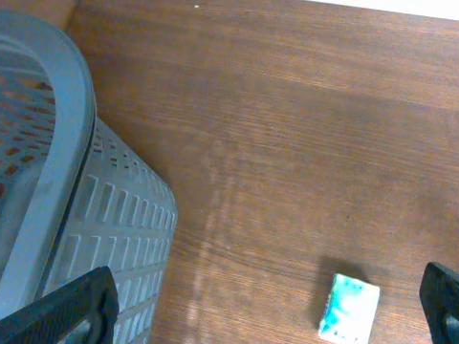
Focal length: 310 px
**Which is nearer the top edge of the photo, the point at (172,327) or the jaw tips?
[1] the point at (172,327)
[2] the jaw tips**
2

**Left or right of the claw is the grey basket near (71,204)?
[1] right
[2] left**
2

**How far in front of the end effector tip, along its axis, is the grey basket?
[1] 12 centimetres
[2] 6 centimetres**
2

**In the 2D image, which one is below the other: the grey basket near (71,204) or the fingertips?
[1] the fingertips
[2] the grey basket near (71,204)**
1

